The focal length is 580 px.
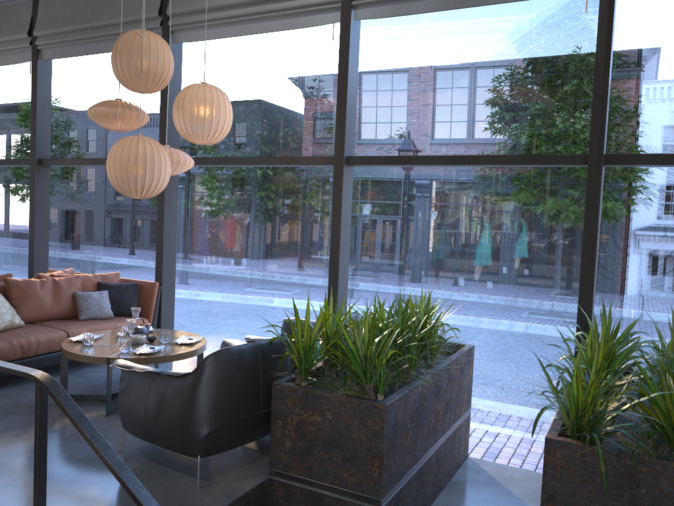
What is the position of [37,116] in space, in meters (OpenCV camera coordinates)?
(-3.58, -1.62, 6.96)

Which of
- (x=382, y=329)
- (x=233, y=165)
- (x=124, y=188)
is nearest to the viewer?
(x=382, y=329)

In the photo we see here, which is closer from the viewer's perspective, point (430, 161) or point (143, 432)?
point (143, 432)

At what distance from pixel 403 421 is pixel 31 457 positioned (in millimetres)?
2190

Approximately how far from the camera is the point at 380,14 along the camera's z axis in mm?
4935

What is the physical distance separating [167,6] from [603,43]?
4.18 m

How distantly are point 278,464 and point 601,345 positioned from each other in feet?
6.23

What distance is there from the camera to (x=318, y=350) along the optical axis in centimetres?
319

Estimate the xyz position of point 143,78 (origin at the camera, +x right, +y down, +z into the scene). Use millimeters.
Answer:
(-1469, -1319, 4423)

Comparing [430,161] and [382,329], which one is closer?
[382,329]

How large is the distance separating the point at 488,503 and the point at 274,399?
5.56ft

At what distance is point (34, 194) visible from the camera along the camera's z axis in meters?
7.00

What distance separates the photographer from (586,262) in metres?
4.22

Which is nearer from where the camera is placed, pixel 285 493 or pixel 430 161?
pixel 285 493

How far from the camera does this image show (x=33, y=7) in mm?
6906

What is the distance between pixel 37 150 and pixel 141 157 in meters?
3.55

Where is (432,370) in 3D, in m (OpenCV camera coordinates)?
(0.61, 0.75, 3.74)

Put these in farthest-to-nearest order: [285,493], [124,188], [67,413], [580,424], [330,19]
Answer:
[330,19]
[124,188]
[285,493]
[580,424]
[67,413]

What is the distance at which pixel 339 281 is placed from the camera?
5.18 metres

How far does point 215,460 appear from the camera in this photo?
11.5 feet

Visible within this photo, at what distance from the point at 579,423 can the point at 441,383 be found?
1260mm

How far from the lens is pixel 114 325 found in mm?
5580

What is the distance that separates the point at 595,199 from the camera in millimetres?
4183
